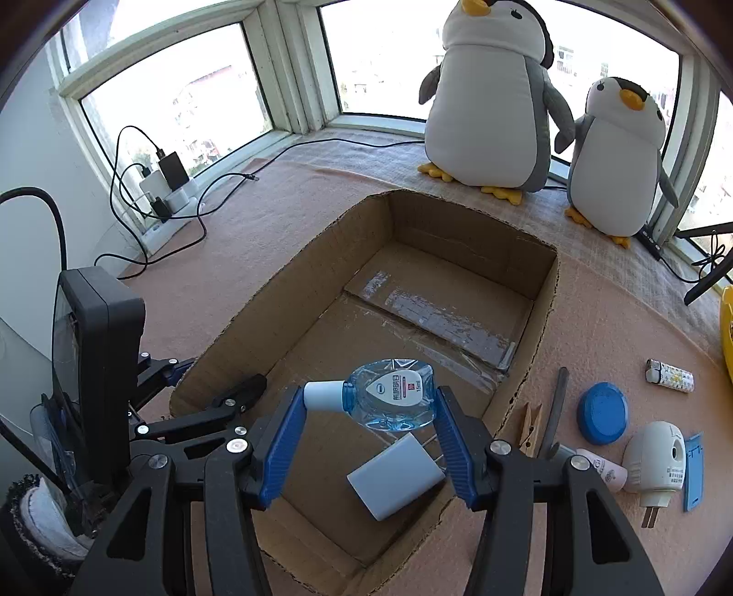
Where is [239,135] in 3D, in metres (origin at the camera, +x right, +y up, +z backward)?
(-0.280, 0.401, -0.476)

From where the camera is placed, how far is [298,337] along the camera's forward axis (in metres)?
0.234

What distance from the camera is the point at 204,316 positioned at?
0.270 m

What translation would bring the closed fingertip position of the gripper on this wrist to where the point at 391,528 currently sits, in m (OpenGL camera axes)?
(0.013, -0.095, -0.012)

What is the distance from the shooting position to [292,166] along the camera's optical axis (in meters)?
0.435

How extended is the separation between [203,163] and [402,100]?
422 millimetres

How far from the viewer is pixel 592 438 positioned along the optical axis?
146 mm

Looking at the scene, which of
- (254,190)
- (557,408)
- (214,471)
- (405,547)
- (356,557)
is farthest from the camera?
(254,190)

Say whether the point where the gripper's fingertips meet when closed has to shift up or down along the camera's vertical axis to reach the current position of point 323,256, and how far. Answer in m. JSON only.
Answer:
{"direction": "up", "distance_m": 0.087}

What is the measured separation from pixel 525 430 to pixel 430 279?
0.488 feet

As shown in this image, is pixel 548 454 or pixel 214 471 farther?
pixel 548 454

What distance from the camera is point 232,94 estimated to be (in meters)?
0.399

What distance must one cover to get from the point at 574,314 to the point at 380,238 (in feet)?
0.661

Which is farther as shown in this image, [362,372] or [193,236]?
[193,236]

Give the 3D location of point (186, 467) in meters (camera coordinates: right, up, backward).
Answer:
(-0.057, -0.046, -0.066)

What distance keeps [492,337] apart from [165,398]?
305mm

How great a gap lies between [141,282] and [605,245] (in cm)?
65.2

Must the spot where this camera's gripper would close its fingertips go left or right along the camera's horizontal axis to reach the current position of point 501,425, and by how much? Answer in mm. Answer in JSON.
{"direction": "right", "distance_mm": 62}

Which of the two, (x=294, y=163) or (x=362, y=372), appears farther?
(x=294, y=163)

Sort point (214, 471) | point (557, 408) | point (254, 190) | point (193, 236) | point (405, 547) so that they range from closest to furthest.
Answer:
point (214, 471) → point (405, 547) → point (557, 408) → point (193, 236) → point (254, 190)

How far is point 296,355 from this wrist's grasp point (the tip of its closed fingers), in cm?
11.3

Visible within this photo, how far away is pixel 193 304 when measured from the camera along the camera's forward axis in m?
0.283

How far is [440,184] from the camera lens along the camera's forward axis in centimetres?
34.5

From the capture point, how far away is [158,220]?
36.6 centimetres

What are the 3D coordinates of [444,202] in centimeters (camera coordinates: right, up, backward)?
(6.3, 9.6, -21.5)

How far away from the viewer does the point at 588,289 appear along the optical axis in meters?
0.222

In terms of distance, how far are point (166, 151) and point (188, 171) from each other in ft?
0.243
